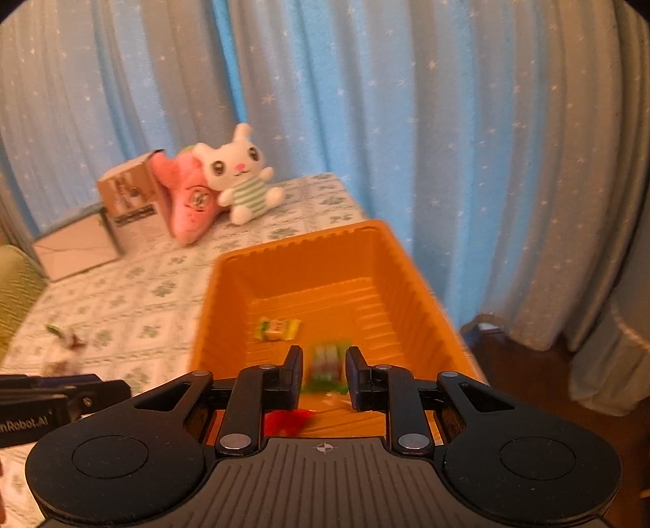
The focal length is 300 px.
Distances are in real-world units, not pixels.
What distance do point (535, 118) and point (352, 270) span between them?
28.62 inches

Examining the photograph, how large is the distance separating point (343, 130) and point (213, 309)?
23.93 inches

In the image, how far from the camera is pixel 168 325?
1.224ft

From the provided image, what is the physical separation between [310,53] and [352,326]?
0.631m

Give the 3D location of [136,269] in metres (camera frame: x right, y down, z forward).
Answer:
(-0.365, -0.024, 0.515)

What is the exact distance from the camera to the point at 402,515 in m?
0.037

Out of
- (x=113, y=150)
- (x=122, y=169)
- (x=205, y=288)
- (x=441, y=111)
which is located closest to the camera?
(x=205, y=288)

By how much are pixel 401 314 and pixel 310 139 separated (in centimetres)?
56.3

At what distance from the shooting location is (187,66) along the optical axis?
54.2cm

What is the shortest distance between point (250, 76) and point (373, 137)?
1.130 feet

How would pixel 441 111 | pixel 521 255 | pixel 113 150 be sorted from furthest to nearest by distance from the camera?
pixel 521 255, pixel 113 150, pixel 441 111

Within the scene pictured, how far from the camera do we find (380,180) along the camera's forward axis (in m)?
0.786

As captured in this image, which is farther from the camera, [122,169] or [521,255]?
[521,255]

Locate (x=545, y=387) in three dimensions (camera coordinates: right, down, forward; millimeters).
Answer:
(850, 408, 889)

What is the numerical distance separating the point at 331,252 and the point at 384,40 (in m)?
0.577

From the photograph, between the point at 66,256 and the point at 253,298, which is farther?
the point at 66,256

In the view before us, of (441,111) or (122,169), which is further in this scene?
(441,111)

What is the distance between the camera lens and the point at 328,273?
0.377 meters

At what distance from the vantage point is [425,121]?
2.142 feet

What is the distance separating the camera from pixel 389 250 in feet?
1.047

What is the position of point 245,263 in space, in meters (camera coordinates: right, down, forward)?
(-0.095, -0.022, 0.363)

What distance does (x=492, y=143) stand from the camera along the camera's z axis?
667 mm

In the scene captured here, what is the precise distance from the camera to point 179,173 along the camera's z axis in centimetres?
54.0
